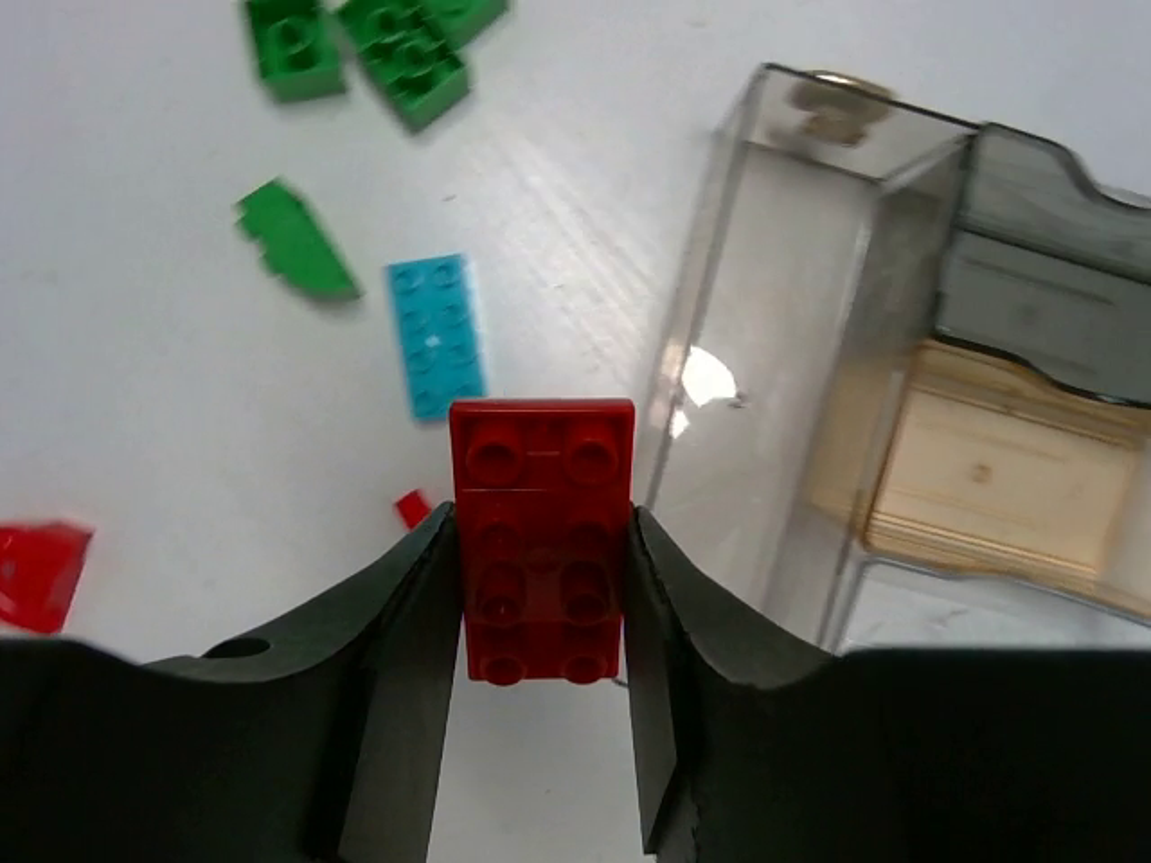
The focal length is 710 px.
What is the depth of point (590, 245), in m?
0.303
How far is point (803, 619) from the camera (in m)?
0.283
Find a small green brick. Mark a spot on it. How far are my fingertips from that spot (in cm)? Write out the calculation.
Where the fingertips would meet: at (546, 520), depth: about 14.9 cm
Small green brick: at (297, 58), depth: about 27.0 cm
Forward = object depth - fingertip depth = 27.0 - 14.9 = 12.1 cm
Right of the fingertips: about -10.2 cm
Down from the fingertips: about -16.5 cm
Distance = sqrt(forward^2 + right^2 + down^2) = sqrt(12.1^2 + (-10.2)^2 + (-16.5)^2) = 22.9 cm
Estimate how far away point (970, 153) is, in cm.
24.4
